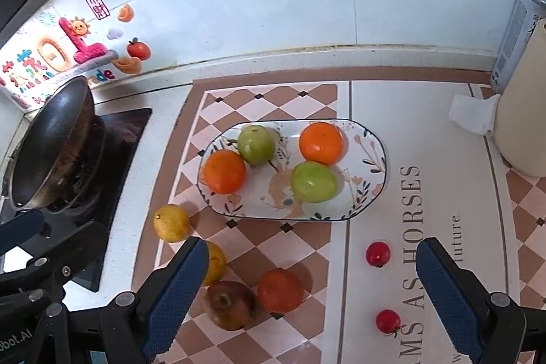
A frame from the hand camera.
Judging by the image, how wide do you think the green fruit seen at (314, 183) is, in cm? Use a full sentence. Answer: The green fruit seen at (314, 183) is approximately 5.6 cm in width.
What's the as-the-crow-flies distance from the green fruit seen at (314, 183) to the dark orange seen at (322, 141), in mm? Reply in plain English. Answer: Straight-line distance, the green fruit seen at (314, 183) to the dark orange seen at (322, 141): 60 mm.
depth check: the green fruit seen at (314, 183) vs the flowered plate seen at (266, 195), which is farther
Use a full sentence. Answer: Between the green fruit seen at (314, 183) and the flowered plate seen at (266, 195), the one lying at greater depth is the flowered plate.
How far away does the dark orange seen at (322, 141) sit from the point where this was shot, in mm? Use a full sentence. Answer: The depth of the dark orange seen at (322, 141) is 375 mm.
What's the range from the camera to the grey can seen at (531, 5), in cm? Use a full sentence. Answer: The camera sees the grey can seen at (531, 5) at a depth of 26.4 cm.
